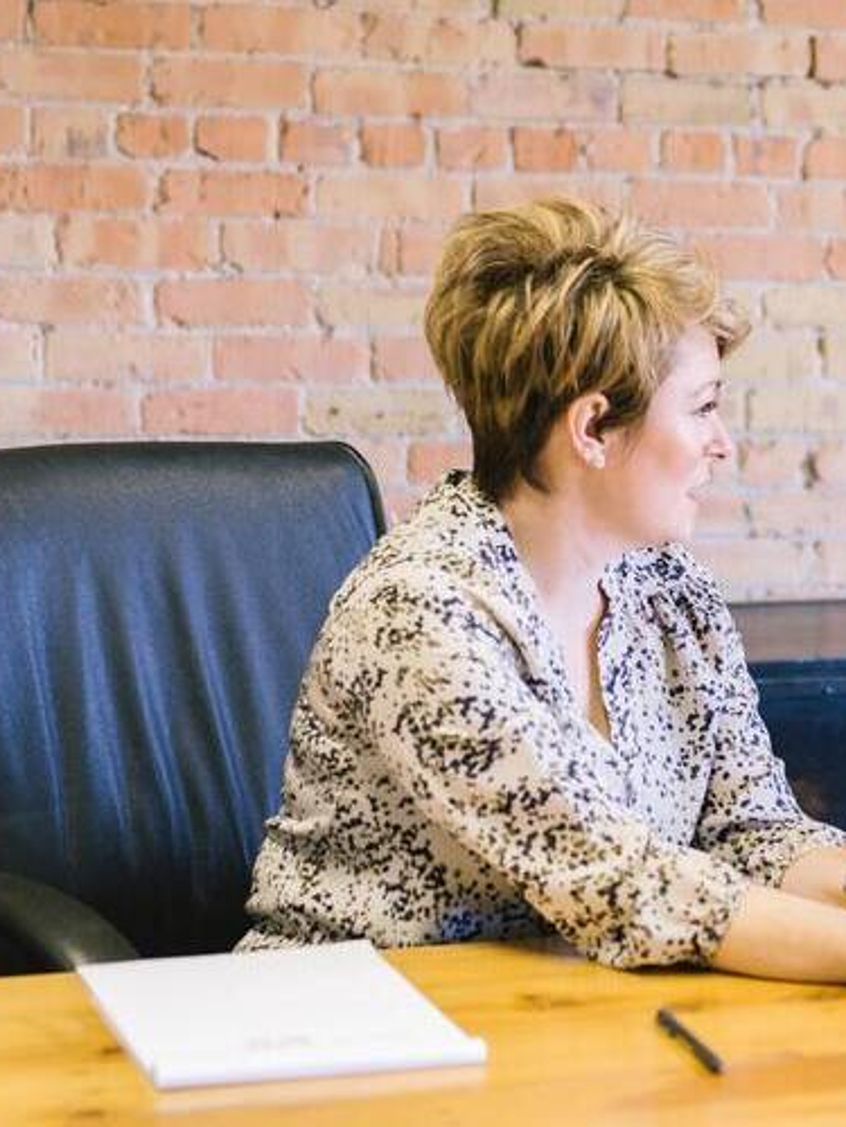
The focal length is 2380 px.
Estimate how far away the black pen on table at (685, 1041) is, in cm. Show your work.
Endpoints: (656, 1010), (723, 1073)
True size ≈ 5.9 cm
Size in pixels = √((723 - 656)² + (1073 - 1010)²) = 92 px
Distance = focal length · true size / size in pixels = 2380 · 5.9 / 92 = 152.6 cm
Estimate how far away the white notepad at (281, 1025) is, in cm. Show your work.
Endpoints: (77, 971), (485, 1059)
True size ≈ 26.8 cm
Size in pixels = √((485 - 77)² + (1059 - 971)²) = 417 px
Distance = focal length · true size / size in pixels = 2380 · 26.8 / 417 = 153.0 cm
